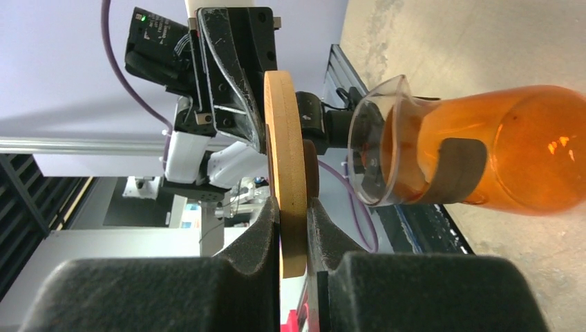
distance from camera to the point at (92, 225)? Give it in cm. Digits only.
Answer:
318.6
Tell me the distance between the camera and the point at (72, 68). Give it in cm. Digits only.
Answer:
65.3
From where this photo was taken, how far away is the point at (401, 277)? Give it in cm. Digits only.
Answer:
3.3
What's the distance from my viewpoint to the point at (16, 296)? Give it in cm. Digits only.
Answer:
244.6
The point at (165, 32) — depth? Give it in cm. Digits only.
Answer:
29.4
